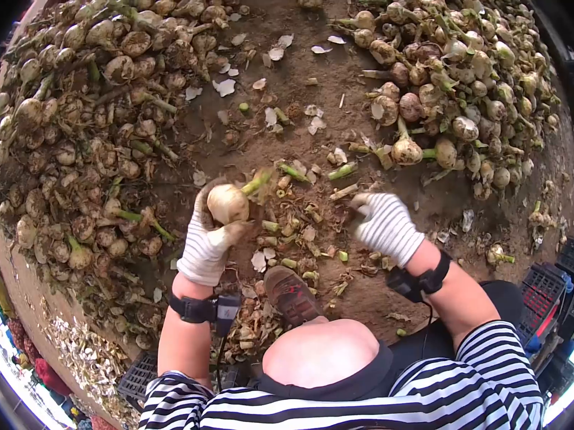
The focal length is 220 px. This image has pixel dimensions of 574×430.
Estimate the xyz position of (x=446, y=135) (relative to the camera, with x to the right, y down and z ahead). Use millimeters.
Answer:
(335, -171, 356)

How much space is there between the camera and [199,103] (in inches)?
16.12

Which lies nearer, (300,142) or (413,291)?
(413,291)

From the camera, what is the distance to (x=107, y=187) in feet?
1.246

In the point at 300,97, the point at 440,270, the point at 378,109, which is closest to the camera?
the point at 440,270

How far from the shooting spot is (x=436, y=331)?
365 millimetres

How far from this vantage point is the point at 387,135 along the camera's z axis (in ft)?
1.335

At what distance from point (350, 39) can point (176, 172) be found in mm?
497

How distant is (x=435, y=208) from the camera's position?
17.73 inches

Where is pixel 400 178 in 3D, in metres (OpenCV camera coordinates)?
(0.245, -0.081, 0.430)

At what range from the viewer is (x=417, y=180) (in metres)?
0.432

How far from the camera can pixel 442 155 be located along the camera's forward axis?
14.23 inches

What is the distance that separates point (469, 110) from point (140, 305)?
38.90 inches

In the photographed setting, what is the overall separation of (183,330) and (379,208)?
310mm

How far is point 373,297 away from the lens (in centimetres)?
50.0

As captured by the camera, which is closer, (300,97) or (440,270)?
(440,270)

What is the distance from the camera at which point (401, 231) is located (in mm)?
263

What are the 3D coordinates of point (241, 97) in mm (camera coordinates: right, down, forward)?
(-95, -244, 407)

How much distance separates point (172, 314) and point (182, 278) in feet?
0.191

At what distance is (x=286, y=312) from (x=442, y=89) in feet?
1.808

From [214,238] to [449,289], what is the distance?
12.52 inches

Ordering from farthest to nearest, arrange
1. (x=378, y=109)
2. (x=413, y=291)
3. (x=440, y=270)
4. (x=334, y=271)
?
1. (x=334, y=271)
2. (x=378, y=109)
3. (x=413, y=291)
4. (x=440, y=270)
